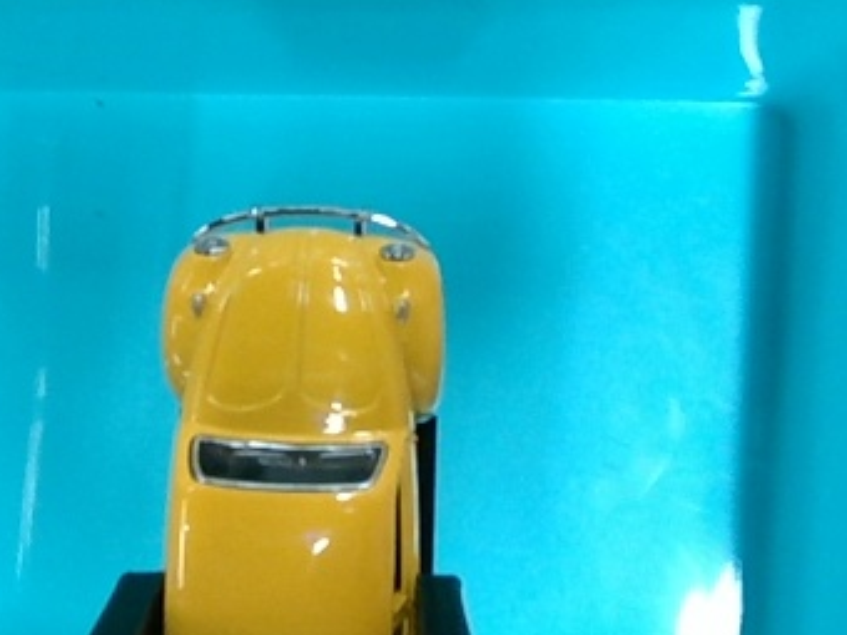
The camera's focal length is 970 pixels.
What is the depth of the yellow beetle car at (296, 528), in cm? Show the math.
Actual span: about 4.1 cm
Endpoints: (168, 527), (419, 530)
Apparent span = sqrt((419 - 168)^2 + (530 - 527)^2) = 251 px
Depth = focal length * actual span / apparent span = 970 * 4.1 / 251 = 15.8 cm
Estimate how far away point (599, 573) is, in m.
0.301
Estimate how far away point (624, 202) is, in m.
0.299
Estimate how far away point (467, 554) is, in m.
0.312
